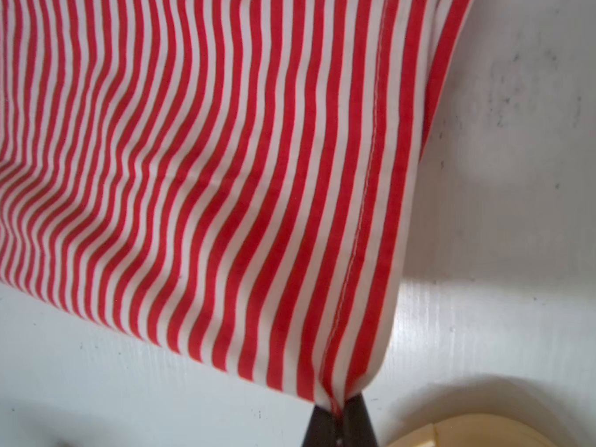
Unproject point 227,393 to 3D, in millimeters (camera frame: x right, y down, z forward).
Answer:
(-41, 96, 181)

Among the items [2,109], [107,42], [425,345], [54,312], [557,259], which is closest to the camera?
[557,259]

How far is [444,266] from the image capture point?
122 mm

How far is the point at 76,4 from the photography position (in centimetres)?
15.6

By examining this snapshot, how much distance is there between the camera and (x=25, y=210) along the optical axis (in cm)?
18.0

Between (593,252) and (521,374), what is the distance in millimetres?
58

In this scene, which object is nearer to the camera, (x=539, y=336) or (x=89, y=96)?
(x=539, y=336)

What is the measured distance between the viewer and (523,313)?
0.113m

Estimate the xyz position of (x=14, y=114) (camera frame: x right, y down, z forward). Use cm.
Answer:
(-14.7, -5.4, 18.0)

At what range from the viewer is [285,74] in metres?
0.122

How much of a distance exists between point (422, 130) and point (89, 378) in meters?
0.258

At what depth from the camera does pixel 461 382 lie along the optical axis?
12.8cm

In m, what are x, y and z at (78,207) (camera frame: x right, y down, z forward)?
(-0.111, -0.007, 0.169)

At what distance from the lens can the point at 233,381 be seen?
0.177 m

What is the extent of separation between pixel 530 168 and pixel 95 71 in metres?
0.199

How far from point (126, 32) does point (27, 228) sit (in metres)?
0.111

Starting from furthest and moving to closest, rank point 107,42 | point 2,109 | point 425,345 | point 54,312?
point 54,312, point 2,109, point 107,42, point 425,345

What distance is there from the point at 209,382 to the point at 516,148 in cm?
19.7

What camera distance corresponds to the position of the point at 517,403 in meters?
0.120

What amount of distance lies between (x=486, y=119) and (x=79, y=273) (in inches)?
7.98

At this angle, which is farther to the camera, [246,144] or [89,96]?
[89,96]

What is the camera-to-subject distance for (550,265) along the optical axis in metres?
0.107

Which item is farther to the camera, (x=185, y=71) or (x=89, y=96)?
(x=89, y=96)
